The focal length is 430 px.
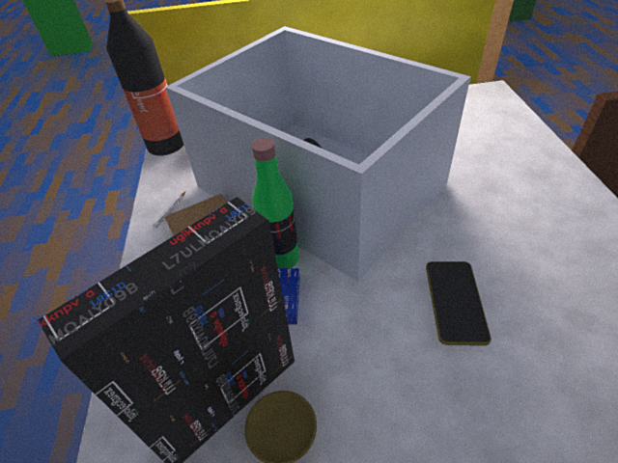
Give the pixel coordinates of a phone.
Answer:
(457, 304)

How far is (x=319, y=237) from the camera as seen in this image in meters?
0.683

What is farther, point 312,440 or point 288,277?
point 288,277

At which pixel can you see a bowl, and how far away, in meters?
[280, 427], 0.532 meters

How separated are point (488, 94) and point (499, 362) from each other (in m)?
0.730

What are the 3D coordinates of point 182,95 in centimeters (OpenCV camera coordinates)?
(-20.5, -22.2, 69.5)

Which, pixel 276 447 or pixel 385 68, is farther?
pixel 385 68

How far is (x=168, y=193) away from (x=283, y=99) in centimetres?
32.2

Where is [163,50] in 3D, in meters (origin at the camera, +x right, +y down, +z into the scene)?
(-0.367, -0.458, 1.080)

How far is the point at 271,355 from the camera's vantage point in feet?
1.761

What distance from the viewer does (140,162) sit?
7.074 ft

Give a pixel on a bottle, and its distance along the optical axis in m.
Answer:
[275,203], 0.607 m

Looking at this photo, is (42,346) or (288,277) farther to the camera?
(42,346)

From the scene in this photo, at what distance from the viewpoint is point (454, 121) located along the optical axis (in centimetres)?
70.9

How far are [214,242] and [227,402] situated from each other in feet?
0.793

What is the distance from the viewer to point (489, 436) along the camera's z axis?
514mm

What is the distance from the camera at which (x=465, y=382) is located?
56.1 cm

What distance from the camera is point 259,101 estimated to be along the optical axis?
888 mm

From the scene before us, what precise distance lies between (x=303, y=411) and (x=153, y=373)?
225 millimetres

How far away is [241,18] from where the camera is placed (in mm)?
1052
